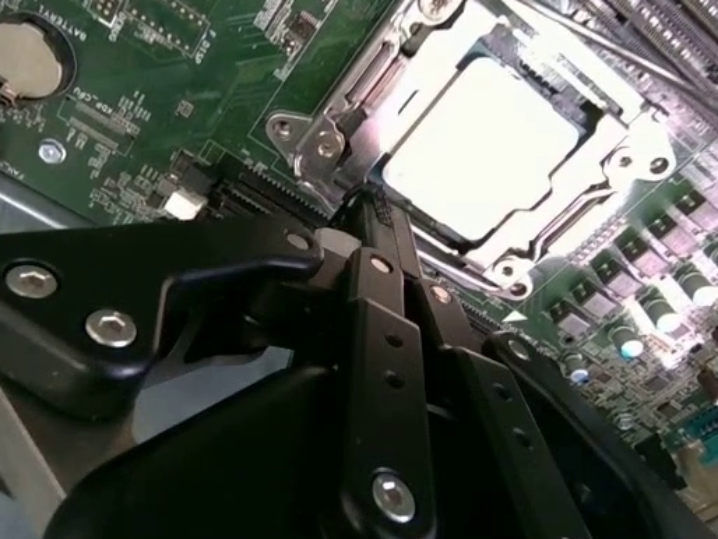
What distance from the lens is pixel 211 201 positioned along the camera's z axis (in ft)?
0.516

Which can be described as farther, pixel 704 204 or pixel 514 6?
pixel 704 204

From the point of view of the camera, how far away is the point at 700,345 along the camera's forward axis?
205 mm

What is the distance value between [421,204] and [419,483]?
105 millimetres

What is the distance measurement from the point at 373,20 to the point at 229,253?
79 millimetres

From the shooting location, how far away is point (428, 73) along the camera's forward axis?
14.3cm

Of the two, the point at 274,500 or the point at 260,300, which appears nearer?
the point at 274,500

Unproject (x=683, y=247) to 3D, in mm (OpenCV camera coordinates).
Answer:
(100, -7, 174)

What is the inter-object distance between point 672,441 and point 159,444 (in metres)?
0.233

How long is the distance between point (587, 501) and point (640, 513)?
0.40 inches

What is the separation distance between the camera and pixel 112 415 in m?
0.074

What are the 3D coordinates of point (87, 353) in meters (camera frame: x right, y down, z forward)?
(-0.034, 0.011, 0.068)

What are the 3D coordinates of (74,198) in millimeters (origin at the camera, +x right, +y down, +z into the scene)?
(-90, -22, 170)

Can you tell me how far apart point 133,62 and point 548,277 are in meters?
0.144

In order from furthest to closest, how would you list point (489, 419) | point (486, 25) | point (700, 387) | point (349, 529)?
point (700, 387) > point (486, 25) > point (489, 419) > point (349, 529)

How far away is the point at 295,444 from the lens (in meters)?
0.075

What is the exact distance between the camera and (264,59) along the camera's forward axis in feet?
0.483

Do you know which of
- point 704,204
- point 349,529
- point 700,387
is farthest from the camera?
point 700,387

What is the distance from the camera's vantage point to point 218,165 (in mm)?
161

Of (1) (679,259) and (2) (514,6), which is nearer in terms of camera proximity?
(2) (514,6)

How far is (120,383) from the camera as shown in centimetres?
7.0

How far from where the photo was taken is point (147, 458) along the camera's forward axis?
63mm

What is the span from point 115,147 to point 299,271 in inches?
3.42
